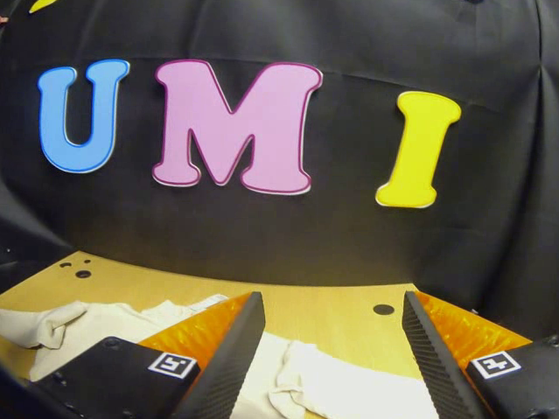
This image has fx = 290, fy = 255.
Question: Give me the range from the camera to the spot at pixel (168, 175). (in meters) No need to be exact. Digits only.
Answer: 0.65

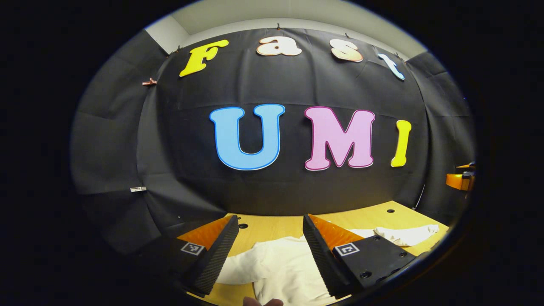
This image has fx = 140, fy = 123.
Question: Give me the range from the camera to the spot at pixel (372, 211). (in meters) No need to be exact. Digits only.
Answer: 0.59

